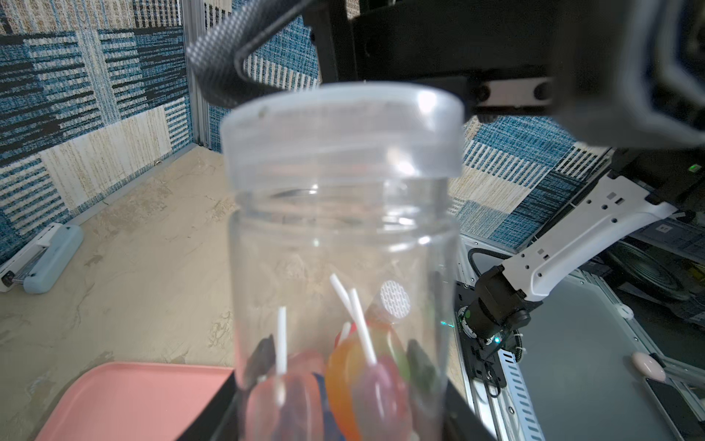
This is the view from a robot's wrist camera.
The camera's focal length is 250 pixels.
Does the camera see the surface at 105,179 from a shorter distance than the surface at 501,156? yes
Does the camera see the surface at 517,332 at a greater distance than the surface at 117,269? yes
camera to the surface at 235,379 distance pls ~64mm
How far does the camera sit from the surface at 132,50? ~455mm
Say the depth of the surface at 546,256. ~364mm
